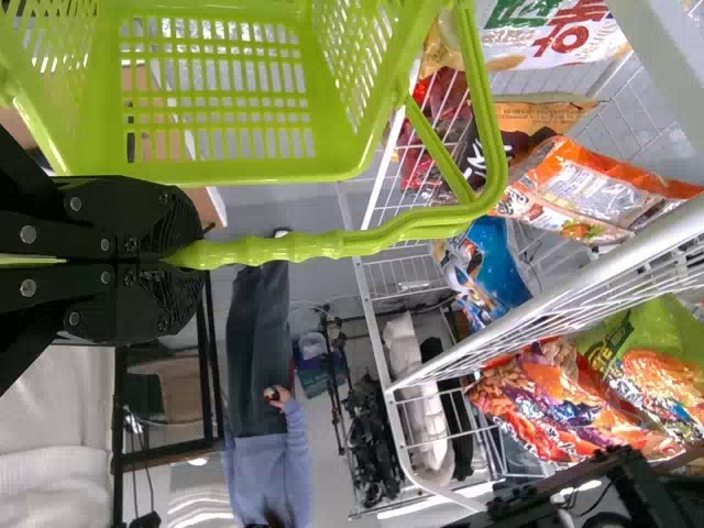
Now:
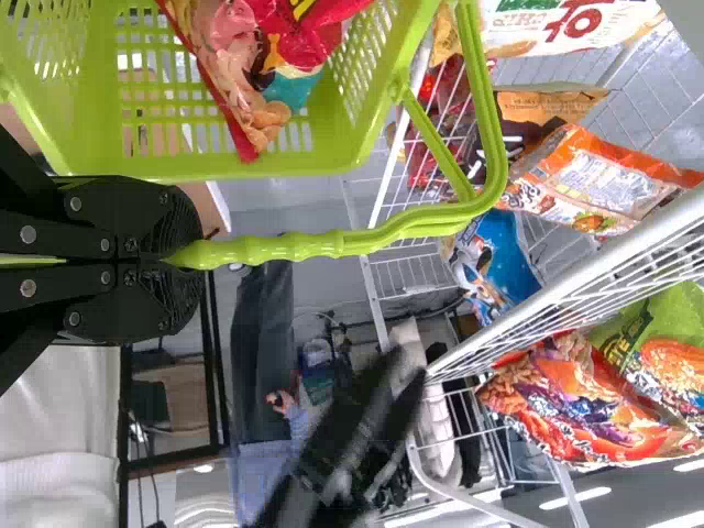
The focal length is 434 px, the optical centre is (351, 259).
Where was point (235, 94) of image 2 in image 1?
moved
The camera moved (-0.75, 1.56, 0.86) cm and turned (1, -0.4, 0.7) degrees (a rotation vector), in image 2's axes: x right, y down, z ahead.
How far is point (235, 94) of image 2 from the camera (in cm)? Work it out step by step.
In image 1: it moved, so can't triangulate
Depth by eye ≈ 31.9 cm
